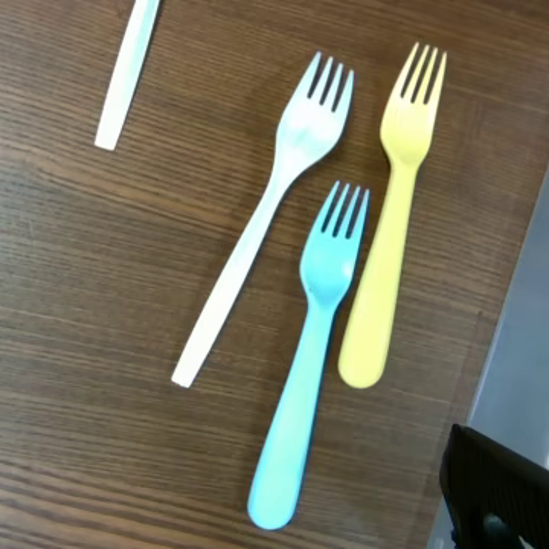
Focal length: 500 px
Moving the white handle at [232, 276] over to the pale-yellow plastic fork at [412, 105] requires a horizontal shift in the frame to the right.
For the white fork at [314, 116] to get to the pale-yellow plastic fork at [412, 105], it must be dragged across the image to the right.
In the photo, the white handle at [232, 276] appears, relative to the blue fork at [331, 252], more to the left.
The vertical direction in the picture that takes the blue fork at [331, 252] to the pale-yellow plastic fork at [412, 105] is up.
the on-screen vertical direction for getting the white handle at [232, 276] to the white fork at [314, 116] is up
